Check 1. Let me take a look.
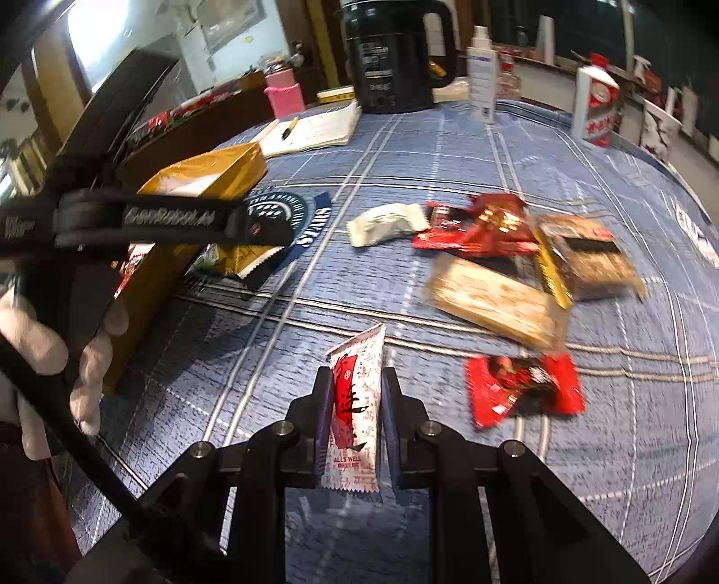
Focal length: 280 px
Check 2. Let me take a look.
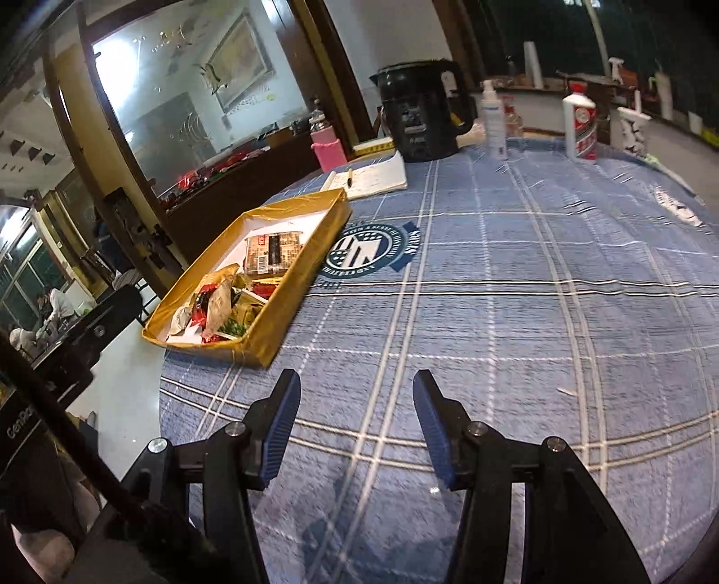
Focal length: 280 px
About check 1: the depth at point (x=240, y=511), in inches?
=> 1.8
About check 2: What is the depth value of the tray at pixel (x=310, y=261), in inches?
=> 12.3
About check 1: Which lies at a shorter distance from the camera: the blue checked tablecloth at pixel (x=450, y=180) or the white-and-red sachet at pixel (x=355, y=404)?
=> white-and-red sachet
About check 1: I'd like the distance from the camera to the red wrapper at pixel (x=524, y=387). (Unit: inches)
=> 4.0
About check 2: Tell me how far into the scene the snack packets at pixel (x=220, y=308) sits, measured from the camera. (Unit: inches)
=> 10.3
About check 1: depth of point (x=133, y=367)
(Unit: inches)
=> 6.3
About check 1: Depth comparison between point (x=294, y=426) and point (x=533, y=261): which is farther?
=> point (x=533, y=261)
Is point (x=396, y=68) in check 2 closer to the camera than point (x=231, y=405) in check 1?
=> no
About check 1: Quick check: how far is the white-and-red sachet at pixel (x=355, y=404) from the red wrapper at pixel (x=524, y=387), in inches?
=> 2.9
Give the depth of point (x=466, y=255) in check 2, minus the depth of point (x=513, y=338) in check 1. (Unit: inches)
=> 5.8
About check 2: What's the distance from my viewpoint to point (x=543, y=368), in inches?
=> 6.4
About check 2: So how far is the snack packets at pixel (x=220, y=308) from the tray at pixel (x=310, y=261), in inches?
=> 4.5
